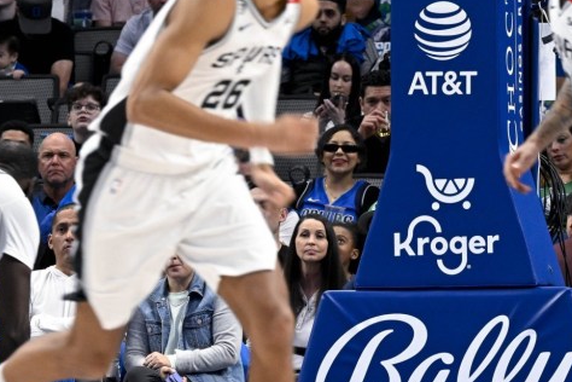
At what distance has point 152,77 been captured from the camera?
10227 mm

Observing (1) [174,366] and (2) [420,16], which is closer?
(2) [420,16]

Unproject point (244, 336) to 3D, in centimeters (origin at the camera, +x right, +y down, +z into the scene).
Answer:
(-20, 71, 1812)

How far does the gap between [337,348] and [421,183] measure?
69cm

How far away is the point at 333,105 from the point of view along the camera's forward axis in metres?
21.3

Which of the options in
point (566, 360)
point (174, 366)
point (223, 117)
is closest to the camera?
point (223, 117)

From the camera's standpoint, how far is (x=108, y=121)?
35.1 feet

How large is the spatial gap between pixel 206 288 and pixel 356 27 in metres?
6.39

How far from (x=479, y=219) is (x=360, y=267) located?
0.58 m

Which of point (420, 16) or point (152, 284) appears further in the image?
point (420, 16)

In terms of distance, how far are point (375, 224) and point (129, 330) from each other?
3.94 m

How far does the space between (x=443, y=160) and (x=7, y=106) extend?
9.30 metres

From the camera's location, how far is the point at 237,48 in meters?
10.6

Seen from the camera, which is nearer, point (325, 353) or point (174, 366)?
point (325, 353)

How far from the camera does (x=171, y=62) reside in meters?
10.2

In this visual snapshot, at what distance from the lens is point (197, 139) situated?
33.3ft

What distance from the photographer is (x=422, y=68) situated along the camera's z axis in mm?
13974

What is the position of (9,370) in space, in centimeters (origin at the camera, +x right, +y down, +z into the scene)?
(-83, 54, 1121)

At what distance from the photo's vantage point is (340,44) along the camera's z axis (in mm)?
23803

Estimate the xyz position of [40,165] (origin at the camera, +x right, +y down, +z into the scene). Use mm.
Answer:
(-1350, -143, 20502)

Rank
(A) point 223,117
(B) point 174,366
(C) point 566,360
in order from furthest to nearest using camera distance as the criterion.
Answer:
(B) point 174,366
(C) point 566,360
(A) point 223,117

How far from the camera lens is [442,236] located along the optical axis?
45.4 feet

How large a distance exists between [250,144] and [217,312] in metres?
7.68
